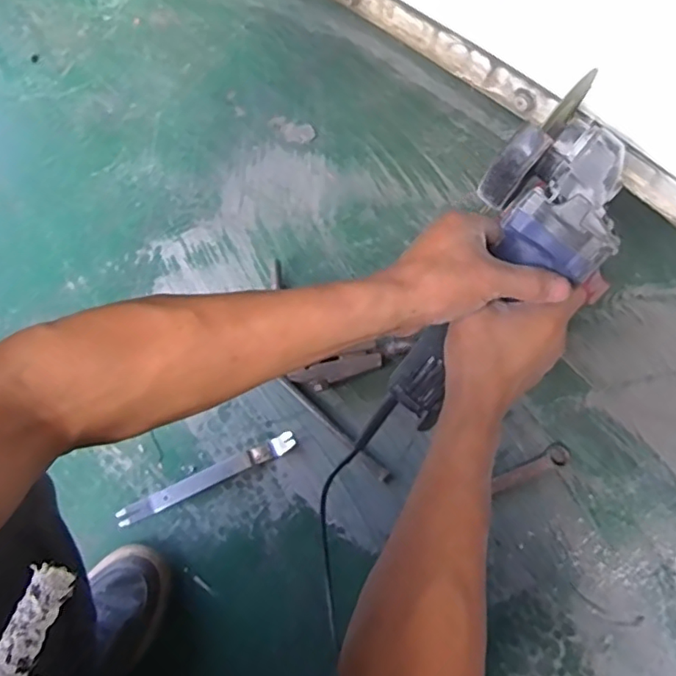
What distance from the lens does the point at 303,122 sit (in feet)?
3.093

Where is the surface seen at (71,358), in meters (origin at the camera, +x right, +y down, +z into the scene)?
(-0.149, 0.011, 0.317)

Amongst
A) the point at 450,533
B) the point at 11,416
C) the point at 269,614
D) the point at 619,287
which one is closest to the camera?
the point at 11,416

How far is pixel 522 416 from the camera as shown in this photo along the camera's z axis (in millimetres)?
782

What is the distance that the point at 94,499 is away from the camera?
0.730 meters

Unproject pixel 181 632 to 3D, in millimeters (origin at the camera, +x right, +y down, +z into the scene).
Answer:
(-185, 347, 669)

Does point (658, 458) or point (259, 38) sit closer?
point (658, 458)

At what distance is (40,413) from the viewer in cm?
31.4

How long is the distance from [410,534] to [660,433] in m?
0.552

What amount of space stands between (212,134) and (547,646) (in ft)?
2.861

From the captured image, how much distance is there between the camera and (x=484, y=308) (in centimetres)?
40.6

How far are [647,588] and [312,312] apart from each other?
618mm

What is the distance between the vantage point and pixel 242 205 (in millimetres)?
881

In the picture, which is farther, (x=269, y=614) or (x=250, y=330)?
(x=269, y=614)

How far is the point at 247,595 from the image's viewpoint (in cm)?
68.7

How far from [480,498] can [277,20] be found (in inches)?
37.54

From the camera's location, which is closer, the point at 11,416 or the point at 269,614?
the point at 11,416

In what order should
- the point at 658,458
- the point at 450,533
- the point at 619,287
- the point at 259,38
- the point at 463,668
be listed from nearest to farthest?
1. the point at 463,668
2. the point at 450,533
3. the point at 658,458
4. the point at 619,287
5. the point at 259,38

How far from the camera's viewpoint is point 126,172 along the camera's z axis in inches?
35.27

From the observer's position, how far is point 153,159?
0.905 m

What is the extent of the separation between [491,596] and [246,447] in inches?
14.18

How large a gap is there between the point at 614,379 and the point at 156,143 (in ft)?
2.584

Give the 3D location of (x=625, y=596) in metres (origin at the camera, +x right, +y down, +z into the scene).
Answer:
(0.356, 0.320, 0.702)
